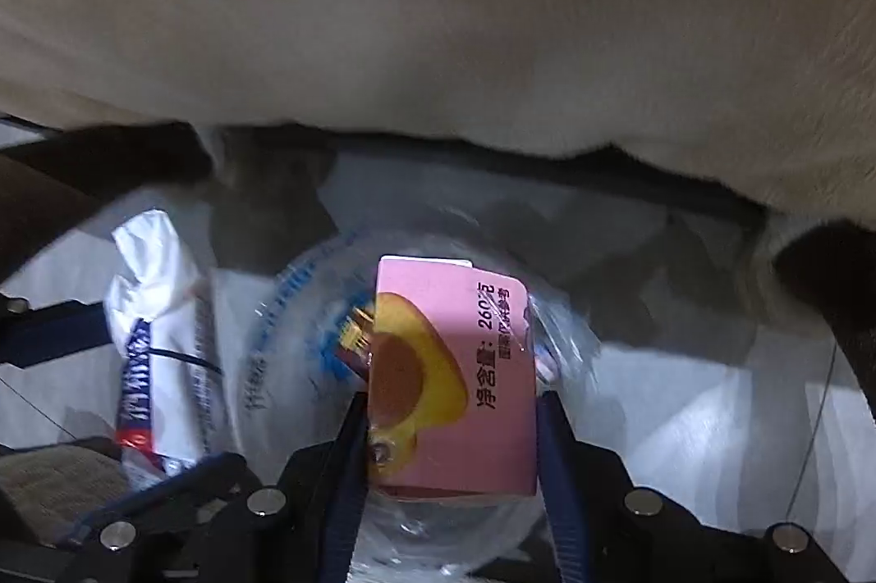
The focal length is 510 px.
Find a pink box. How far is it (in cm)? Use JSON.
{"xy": [450, 398], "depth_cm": 10.9}
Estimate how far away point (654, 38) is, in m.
0.084
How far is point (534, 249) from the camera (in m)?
0.440
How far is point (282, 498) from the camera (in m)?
0.076
